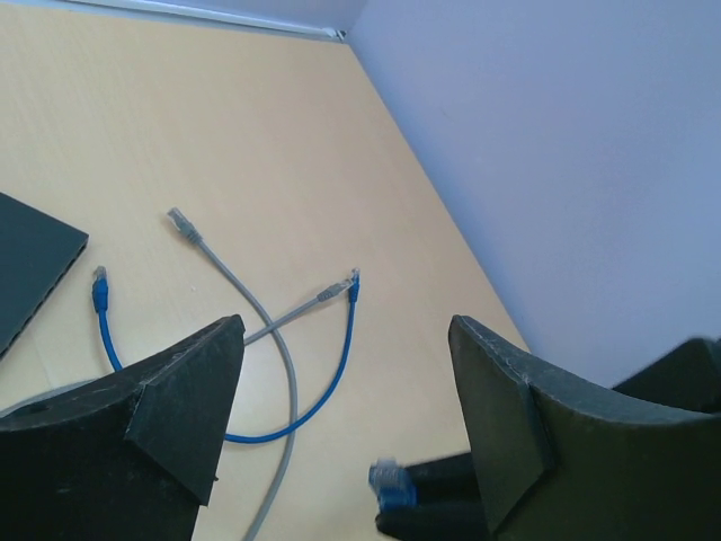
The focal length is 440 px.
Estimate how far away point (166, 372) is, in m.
0.094
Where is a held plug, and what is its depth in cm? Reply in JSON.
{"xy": [393, 485], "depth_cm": 15.2}
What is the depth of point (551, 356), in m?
0.710
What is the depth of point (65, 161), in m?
0.425
